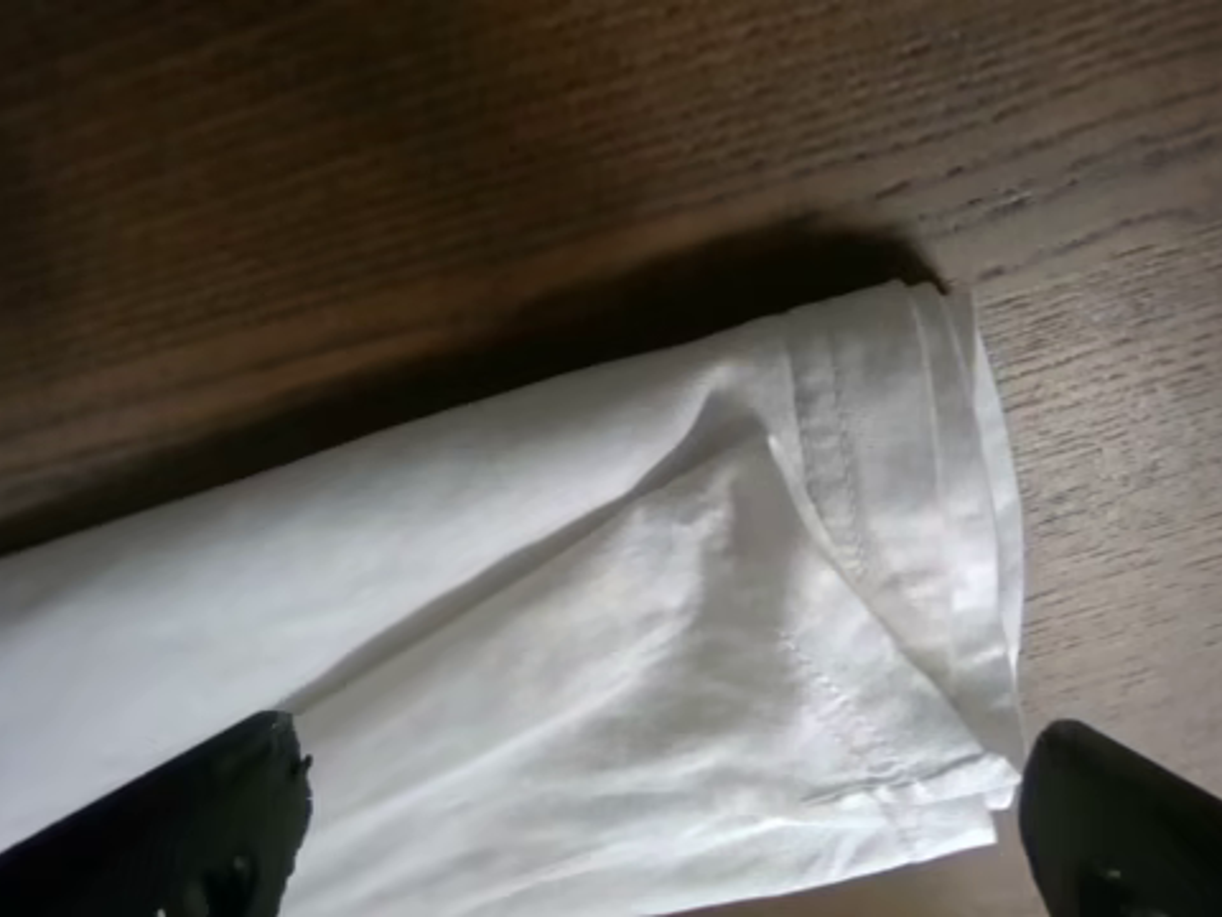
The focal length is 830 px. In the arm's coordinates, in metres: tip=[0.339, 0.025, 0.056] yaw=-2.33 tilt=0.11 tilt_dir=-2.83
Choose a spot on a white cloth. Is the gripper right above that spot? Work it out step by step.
White cloth: pixel (617, 607)
Where the gripper would land: (637, 536)
Error right in the image ≈ -0.004 m
Error up in the image ≈ -0.013 m
Image right, in the arm's axes = (cos(yaw), sin(yaw)) = (cos(-2.33), sin(-2.33)) = (-0.688, -0.725)
Image up, in the arm's axes = (-sin(yaw), cos(yaw)) = (0.725, -0.688)
Move = error right × image right + error up × image up = -0.004 × (-0.688, -0.725) + (-0.013) × (0.725, -0.688) = (-0.007, 0.012) m
New position = tip + move = (0.339, 0.025) + (-0.007, 0.012) = (0.332, 0.037) m
Distance to move = √((-0.007)² + 0.012²) = 0.014 m
Lined up (within 0.02 m)? 0.014 < 0.02, so yes
